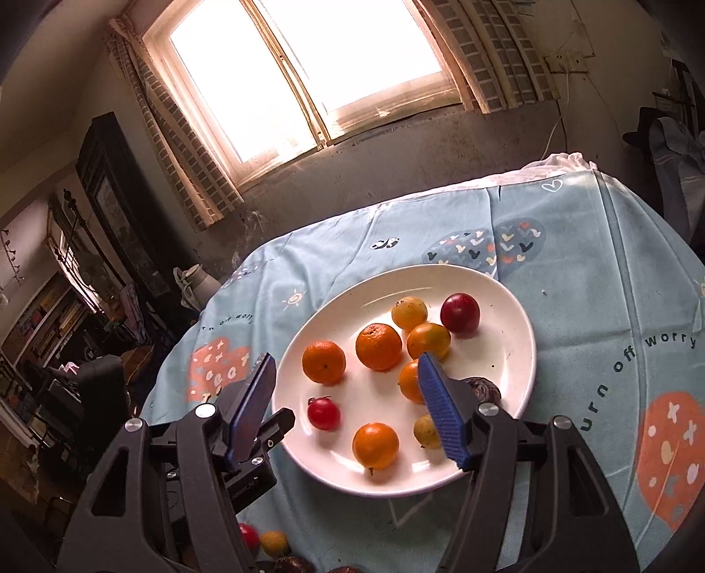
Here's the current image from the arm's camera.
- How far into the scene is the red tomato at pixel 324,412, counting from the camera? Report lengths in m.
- The camera is 0.224 m from the red tomato at pixel 324,412.
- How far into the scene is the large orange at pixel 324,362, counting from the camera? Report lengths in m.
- The camera is 0.270 m from the large orange at pixel 324,362.
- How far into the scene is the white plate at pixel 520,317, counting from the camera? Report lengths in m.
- The camera is 0.202 m from the white plate at pixel 520,317.
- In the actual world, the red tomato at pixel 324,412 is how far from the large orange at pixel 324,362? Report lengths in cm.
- My estimate is 5.8 cm.
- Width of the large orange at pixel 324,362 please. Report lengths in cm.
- About 4.7 cm, judging by the image.
